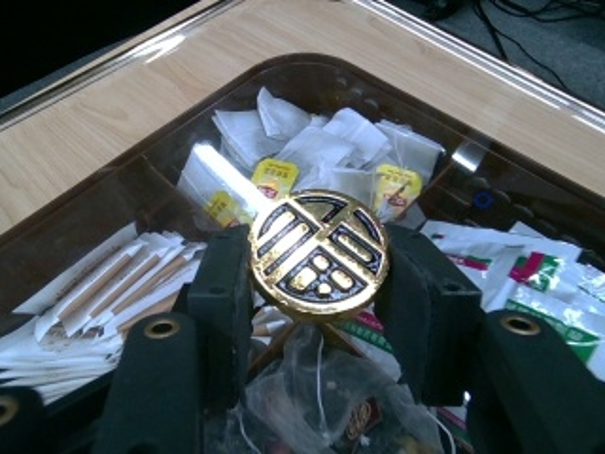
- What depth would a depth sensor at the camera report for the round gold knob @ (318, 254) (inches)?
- Approx. 3.7 inches
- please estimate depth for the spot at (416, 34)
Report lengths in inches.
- Approx. 14.5 inches
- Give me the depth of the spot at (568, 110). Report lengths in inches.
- Approx. 12.4 inches
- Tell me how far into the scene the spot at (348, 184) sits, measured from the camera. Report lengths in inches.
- Approx. 8.4 inches
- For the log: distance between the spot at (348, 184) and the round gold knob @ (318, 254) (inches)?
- Approx. 4.9 inches
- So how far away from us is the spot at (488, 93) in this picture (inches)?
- Approx. 12.8 inches
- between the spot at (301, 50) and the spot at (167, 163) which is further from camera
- The spot at (301, 50)
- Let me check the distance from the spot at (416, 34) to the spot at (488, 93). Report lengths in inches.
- Approx. 3.5 inches
